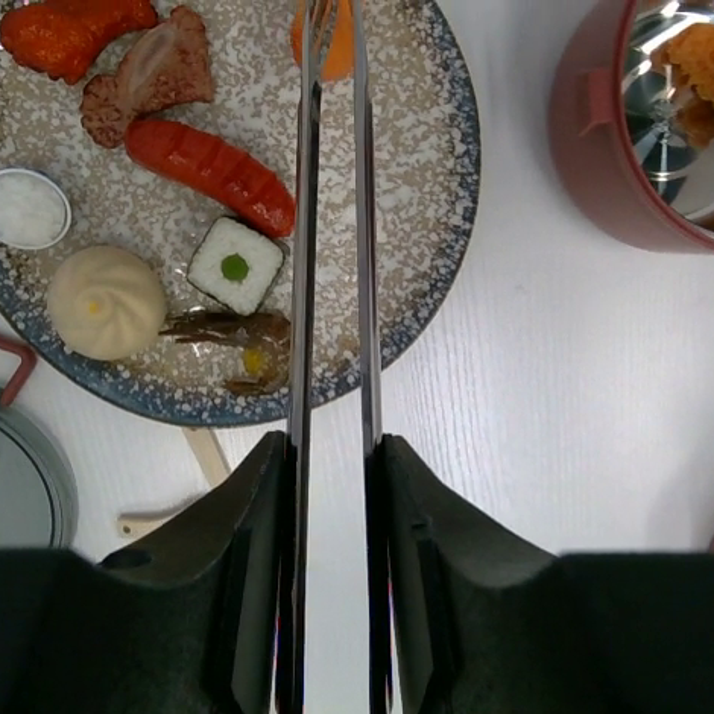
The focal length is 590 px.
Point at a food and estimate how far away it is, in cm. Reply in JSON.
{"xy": [164, 72], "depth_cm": 29.6}
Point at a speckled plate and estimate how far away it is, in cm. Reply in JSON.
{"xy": [2, 114], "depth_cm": 30.4}
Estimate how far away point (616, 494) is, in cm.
36.7
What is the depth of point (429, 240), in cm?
32.2
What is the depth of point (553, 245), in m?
0.335
